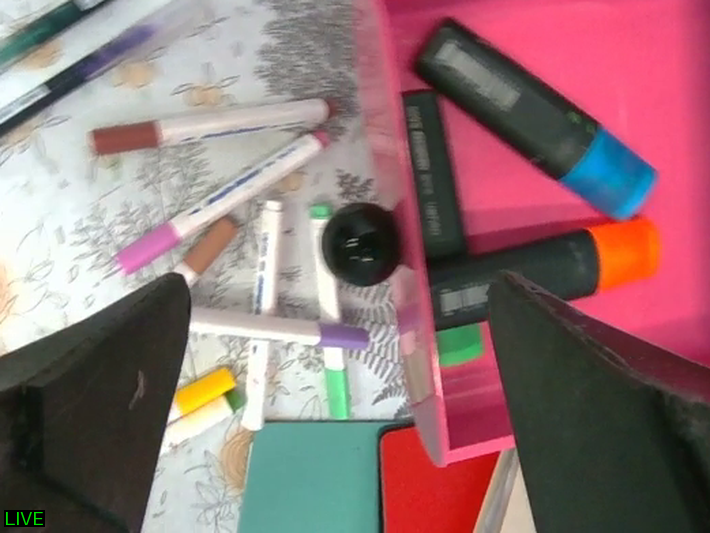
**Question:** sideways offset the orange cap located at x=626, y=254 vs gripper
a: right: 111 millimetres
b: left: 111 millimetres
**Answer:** a

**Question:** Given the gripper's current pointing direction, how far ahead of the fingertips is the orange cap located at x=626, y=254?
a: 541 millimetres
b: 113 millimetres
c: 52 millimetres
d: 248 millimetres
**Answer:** c

